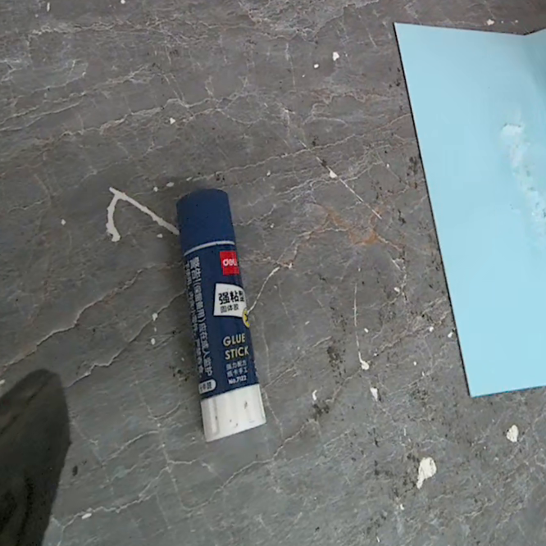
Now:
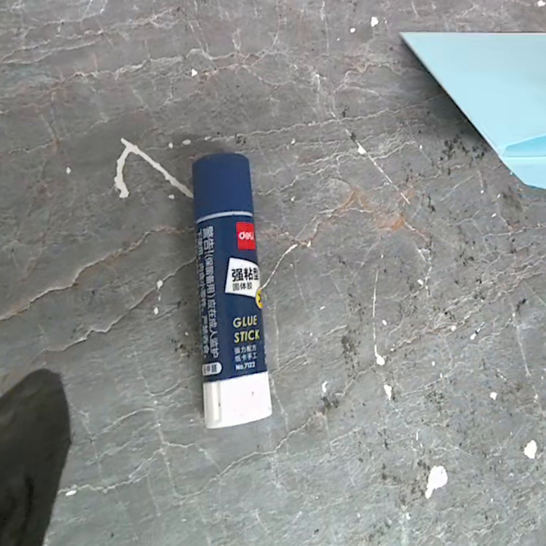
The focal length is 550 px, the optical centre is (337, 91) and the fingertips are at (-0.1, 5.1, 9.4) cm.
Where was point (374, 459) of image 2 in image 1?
[366, 457]
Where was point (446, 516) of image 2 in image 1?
[438, 503]
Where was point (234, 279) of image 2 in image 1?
[221, 302]
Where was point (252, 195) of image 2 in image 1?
[233, 226]
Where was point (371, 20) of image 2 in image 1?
[333, 54]
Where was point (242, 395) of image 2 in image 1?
[236, 407]
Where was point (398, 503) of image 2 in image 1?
[391, 496]
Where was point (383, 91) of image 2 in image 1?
[348, 118]
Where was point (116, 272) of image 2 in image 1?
[114, 310]
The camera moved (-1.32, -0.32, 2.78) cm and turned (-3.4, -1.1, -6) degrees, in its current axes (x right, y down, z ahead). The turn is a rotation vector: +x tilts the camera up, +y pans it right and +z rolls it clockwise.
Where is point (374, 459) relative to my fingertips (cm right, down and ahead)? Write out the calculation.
In image 1: (366, 457)
Lens distortion: small
Corrected for the turn = (366, 457) rotated by (3.4, 1.1, 6) degrees = (340, 413)
Parallax in y = 413 − 459 = -46 px
Pixels from centre = 413 − 91 = 322 px
Depth = (focal length × move down − pixels from centre × move ahead) / parallax = (550 × (-0.32) − 322 × 2.78) / (-46) = (-176 − 895.16) / (-46) = -1071.16 / (-46) = 23.3 cm
Right of the camera ≈ 1.6 cm
Down from the camera ≈ 14.6 cm
Offset = (right, down, depth) − fingertips = (1.6, 14.6, 23.3) − (-0.1, 5.1, 9.4) = (1.7, 9.5, 13.9) cm
Is that point where the fingertips would close? no
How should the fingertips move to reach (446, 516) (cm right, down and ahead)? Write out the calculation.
In image 1: (438, 503)
Lens distortion: small
Corrected for the turn = (438, 503) rotated by (3.4, 1.1, 6) degrees = (404, 464)
Parallax in y = 464 − 516 = -52 px
Pixels from centre = 464 − 91 = 373 px
Depth = (focal length × move down − pixels from centre × move ahead) / parallax = (550 × (-0.32) − 373 × 2.78) / (-52) = (-176 − 1036.94) / (-52) = -1212.94 / (-52) = 23.3 cm
Right of the camera ≈ 4.7 cm
Down from the camera ≈ 16.9 cm
Offset = (right, down, depth) − fingertips = (4.7, 16.9, 23.3) − (-0.1, 5.1, 9.4) = (4.8, 11.8, 13.9) cm
Is that point where the fingertips would close? no
